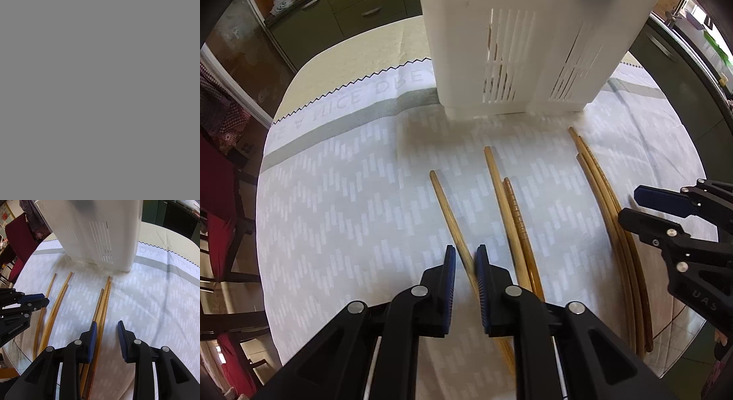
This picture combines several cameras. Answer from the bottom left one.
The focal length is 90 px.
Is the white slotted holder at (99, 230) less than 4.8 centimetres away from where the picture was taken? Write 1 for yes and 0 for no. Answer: 0
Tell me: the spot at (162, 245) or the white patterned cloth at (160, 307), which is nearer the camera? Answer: The white patterned cloth at (160, 307).
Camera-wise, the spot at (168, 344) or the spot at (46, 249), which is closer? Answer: The spot at (168, 344).
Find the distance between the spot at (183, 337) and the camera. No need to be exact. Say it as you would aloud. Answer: Ten centimetres.
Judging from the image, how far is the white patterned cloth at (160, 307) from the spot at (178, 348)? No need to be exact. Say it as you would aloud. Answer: Eight centimetres.
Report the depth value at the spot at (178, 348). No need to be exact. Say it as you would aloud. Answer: Ten centimetres.
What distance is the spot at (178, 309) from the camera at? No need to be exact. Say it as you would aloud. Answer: Twelve centimetres.
